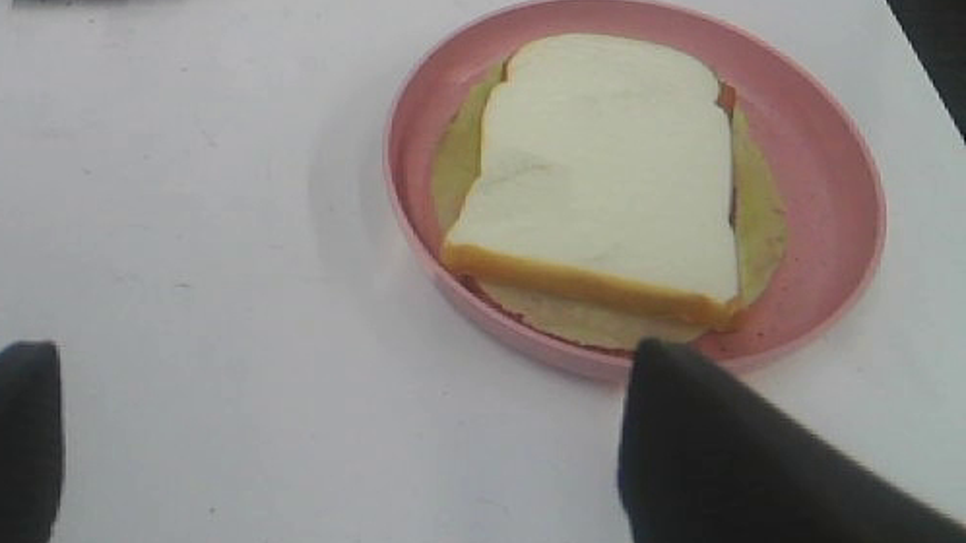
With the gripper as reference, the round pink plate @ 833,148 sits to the right.
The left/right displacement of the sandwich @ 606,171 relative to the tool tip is 111mm right.
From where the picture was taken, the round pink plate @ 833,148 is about 438mm away.
